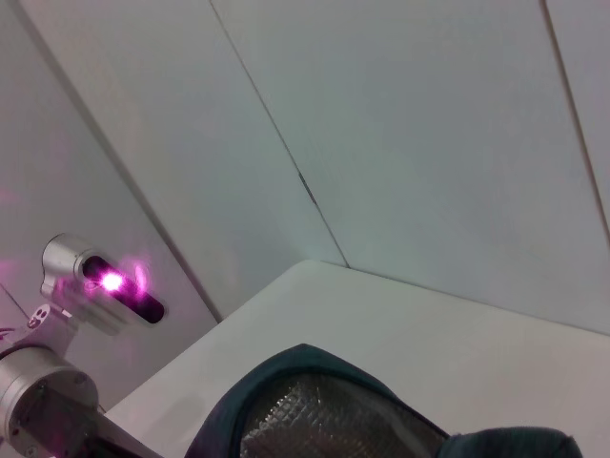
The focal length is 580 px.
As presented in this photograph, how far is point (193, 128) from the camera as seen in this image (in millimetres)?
818

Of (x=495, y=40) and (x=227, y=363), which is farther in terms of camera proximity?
(x=227, y=363)

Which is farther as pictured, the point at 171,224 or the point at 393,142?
the point at 171,224

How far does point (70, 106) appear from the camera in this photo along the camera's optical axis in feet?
4.049

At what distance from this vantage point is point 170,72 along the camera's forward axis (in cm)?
76.1

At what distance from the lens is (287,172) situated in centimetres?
69.7

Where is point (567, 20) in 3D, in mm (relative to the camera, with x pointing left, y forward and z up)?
(-154, 351, 127)

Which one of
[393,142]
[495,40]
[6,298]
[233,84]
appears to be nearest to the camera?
[495,40]

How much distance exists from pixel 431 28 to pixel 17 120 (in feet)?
3.426

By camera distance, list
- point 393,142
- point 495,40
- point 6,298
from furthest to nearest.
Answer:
point 6,298 > point 393,142 > point 495,40

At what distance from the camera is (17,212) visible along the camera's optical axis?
1.234m

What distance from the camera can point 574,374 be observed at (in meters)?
0.460

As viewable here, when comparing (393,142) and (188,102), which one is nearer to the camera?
(393,142)

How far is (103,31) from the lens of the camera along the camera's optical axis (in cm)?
83.9

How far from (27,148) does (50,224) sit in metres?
0.169

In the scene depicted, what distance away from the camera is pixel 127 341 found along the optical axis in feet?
4.606

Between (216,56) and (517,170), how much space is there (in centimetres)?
36.5

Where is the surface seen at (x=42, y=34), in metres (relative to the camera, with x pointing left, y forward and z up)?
(0.517, 1.119, 0.377)

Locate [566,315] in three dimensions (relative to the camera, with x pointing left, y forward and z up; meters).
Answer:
(-0.220, 0.502, -0.073)

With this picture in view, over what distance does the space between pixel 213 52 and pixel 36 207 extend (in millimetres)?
783

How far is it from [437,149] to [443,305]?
7.73 inches

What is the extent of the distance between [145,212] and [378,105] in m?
0.953

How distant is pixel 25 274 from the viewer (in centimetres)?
126.9
